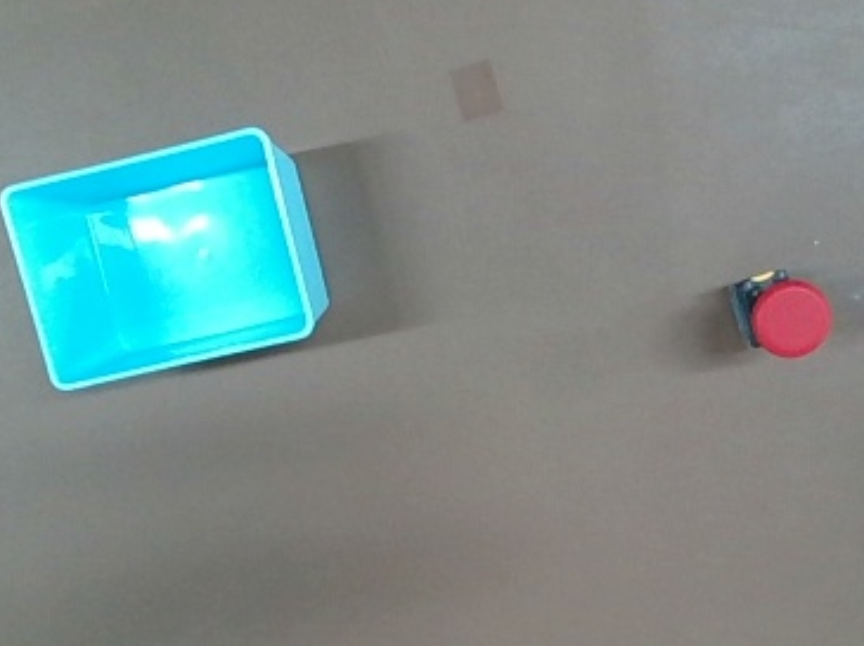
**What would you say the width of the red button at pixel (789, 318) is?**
About 3.9 cm.

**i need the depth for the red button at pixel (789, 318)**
About 45.0 cm.

